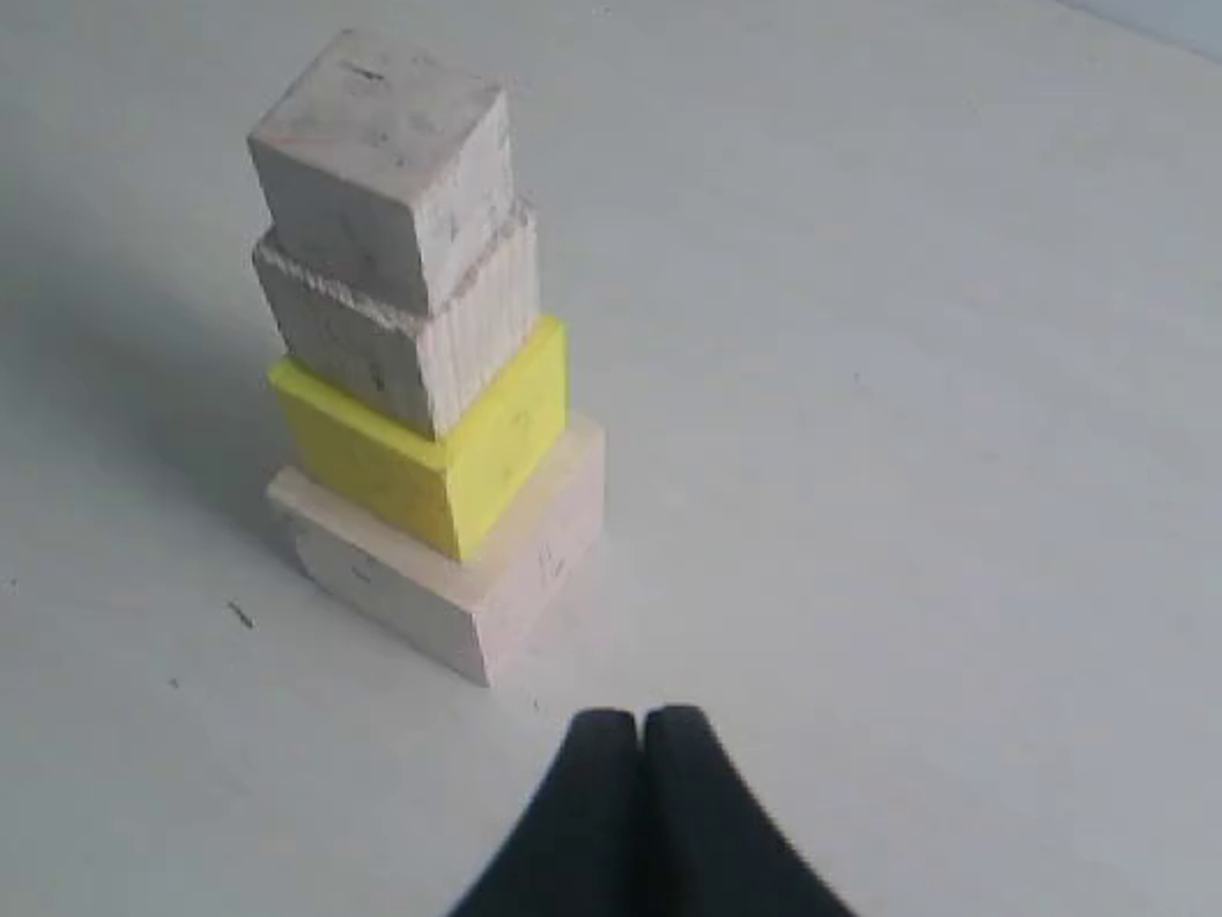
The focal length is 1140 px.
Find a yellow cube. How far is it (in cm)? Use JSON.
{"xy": [440, 492], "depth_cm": 31.5}
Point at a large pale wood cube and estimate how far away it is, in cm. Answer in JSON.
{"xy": [415, 369], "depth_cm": 27.5}
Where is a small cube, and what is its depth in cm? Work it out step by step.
Pixel: (385, 149)
Edges: (267, 115), (503, 222)
Apparent size = √((503 − 267)² + (222 − 115)²) = 259 px
True size ≈ 5.7 cm
Distance from the camera = focal length × true size / apparent size = 1140 × 5.7 / 259 = 25.1 cm
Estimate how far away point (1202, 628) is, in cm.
43.4
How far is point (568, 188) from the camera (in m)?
0.538
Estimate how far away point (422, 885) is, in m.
0.387
